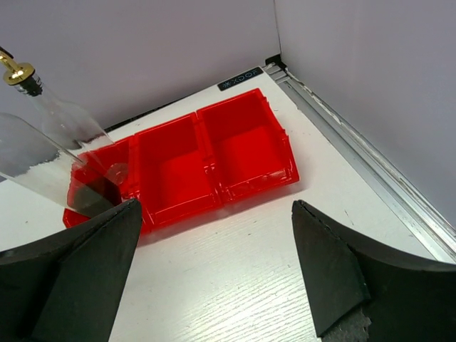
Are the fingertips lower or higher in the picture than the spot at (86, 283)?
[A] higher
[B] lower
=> A
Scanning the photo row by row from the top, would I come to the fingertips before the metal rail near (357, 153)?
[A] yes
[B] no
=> B
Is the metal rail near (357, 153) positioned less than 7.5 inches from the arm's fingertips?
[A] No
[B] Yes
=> A
